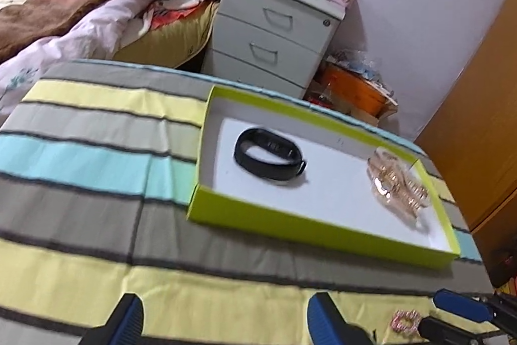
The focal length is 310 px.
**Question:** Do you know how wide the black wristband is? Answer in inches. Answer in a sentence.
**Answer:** The span of the black wristband from edge to edge is 2.7 inches.

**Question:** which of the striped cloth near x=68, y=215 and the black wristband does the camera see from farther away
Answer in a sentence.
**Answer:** When the striped cloth near x=68, y=215 and the black wristband are compared by camera distance, the farther is the black wristband.

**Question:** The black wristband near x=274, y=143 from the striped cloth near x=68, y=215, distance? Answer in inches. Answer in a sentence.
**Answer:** The 3D distance between the black wristband near x=274, y=143 and the striped cloth near x=68, y=215 comes to 7.6 inches.

